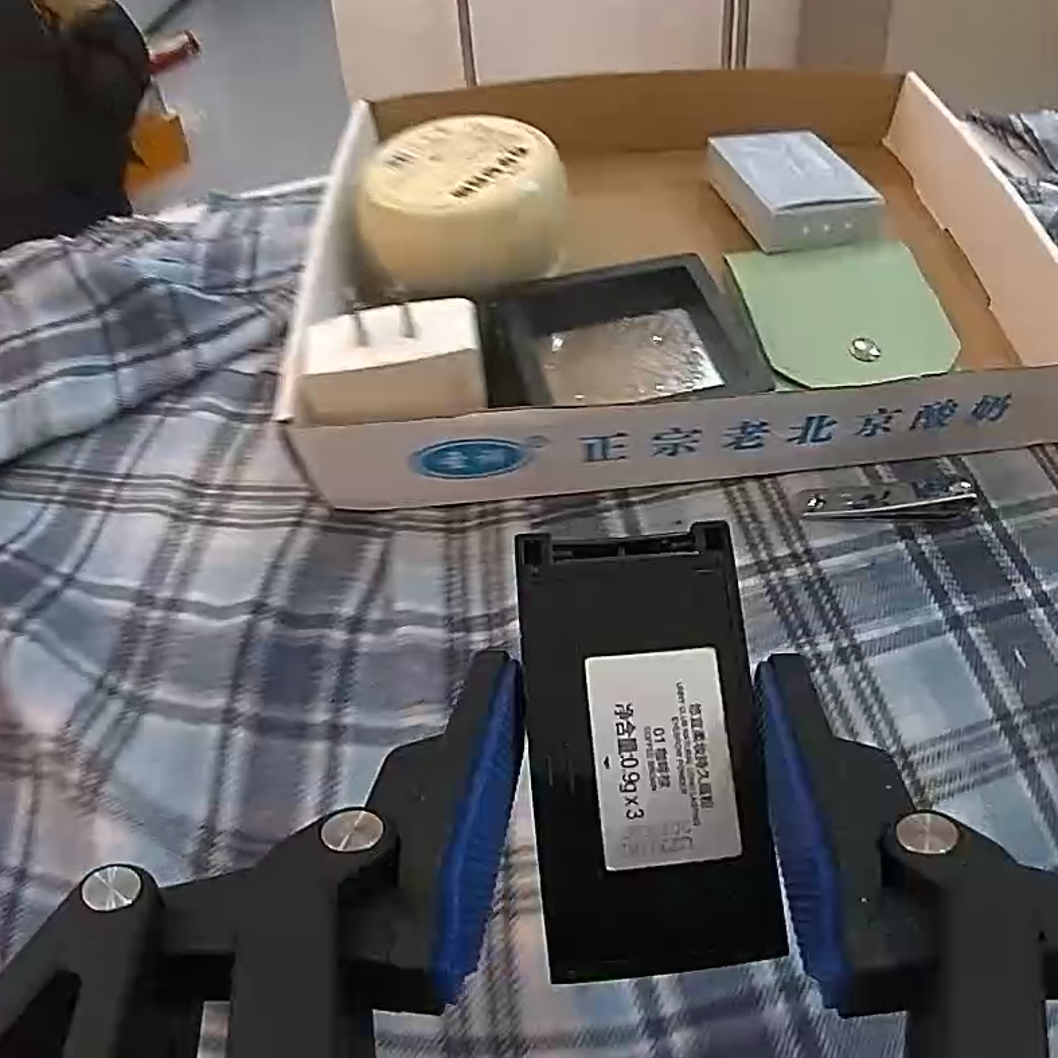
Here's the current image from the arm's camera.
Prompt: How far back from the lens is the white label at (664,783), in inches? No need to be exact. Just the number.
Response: 4

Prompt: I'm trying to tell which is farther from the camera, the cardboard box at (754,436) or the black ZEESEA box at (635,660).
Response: cardboard box

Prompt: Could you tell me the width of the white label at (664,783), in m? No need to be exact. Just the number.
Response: 0.02

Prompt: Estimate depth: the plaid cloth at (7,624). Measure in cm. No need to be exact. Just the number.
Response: 18

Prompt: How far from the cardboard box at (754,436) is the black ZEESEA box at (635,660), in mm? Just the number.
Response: 113

